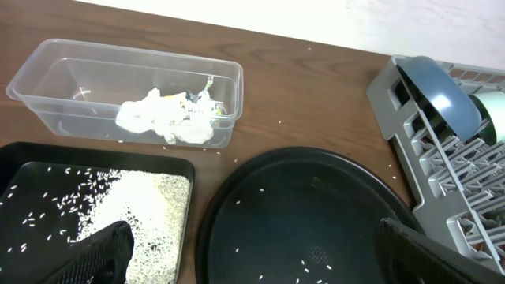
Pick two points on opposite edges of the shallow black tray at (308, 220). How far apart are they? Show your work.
Physical size ≈ 34.0 cm
Edges: (204, 215), (412, 215)
Size in pixels = 412 − 204 = 208 px
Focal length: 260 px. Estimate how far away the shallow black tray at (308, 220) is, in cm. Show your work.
Depth = focal length × physical size ÷ size in pixels = 260 × 34.0 ÷ 208 = 42.5 cm
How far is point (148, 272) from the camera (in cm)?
32.6
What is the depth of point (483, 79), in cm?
58.2
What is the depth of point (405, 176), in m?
0.492
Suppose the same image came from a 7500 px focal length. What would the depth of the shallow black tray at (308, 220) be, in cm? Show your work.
Depth = focal length × physical size ÷ size in pixels = 7500 × 34.0 ÷ 208 = 1226.0 cm
